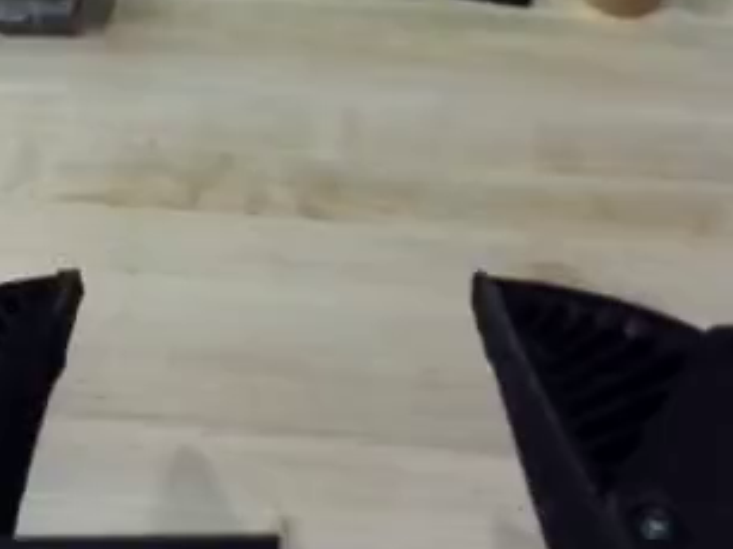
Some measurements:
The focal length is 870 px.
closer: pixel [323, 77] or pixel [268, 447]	pixel [268, 447]
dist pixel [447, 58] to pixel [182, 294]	25 cm
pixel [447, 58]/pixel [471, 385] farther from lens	pixel [447, 58]
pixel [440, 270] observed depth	53 cm
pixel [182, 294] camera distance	51 cm
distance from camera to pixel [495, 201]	55 cm
